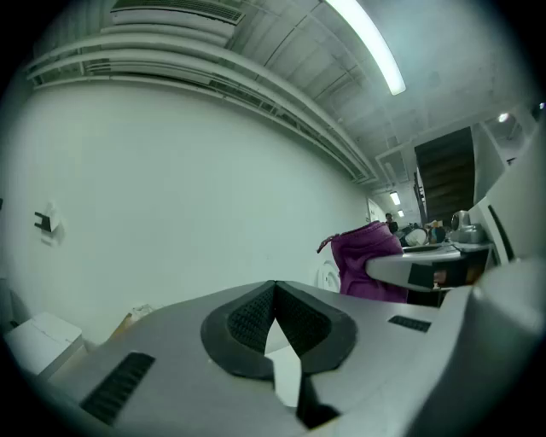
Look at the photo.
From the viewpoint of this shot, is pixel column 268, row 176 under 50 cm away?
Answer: no
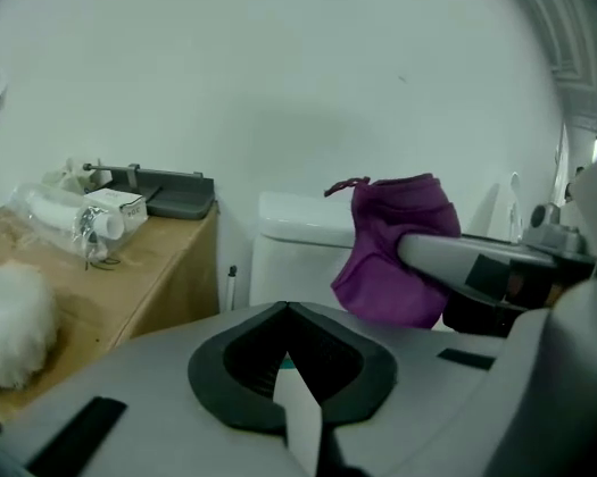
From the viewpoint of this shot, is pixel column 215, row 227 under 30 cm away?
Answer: no
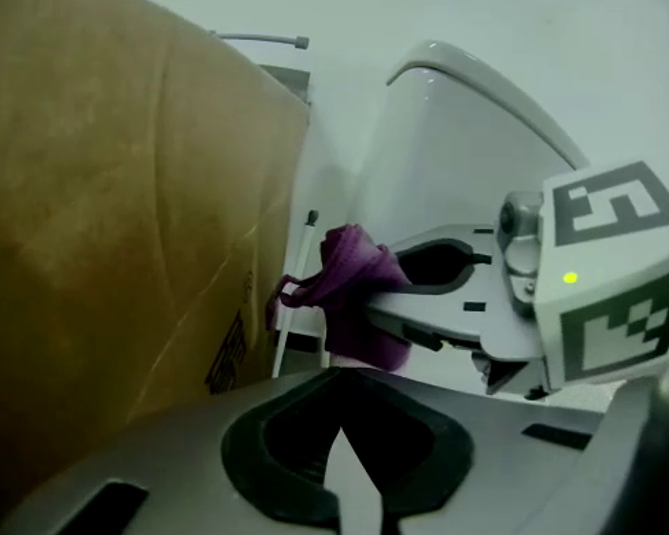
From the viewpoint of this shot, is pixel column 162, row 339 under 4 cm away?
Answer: no
